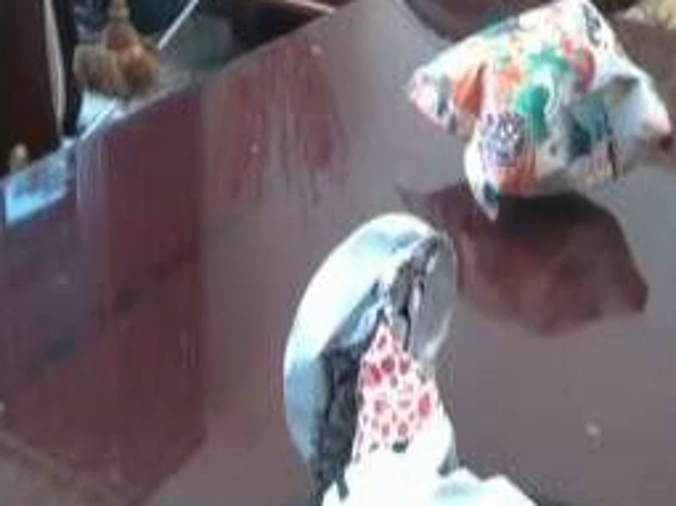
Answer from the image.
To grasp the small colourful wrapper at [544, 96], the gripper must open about 7.8 cm.
